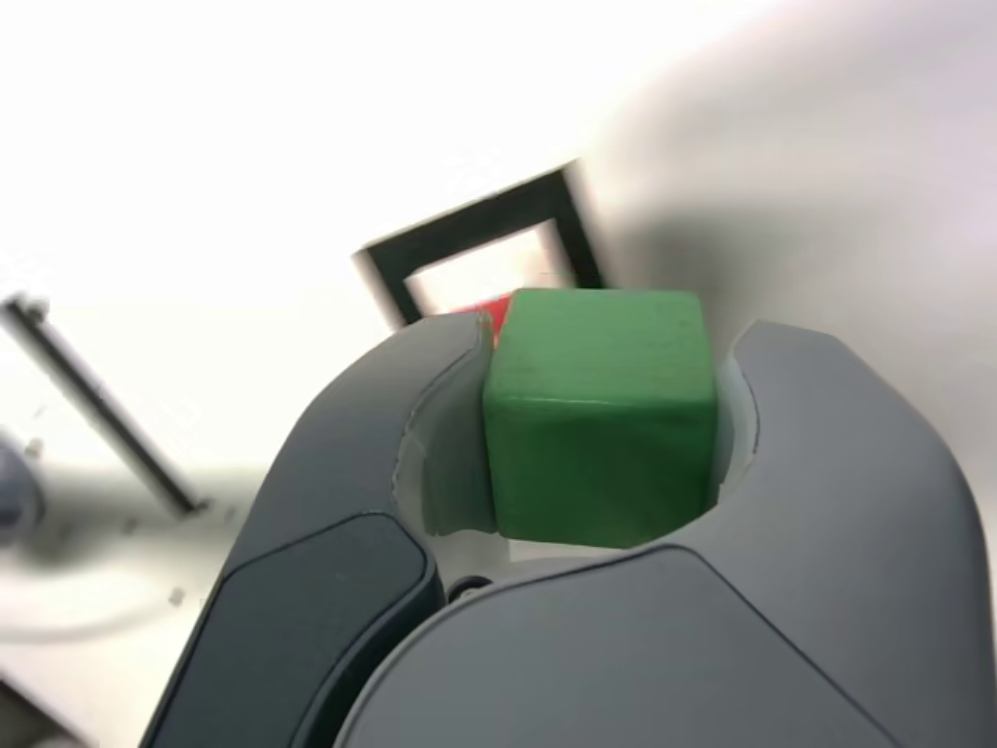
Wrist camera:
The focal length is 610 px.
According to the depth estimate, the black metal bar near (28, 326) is thirty centimetres from the camera.
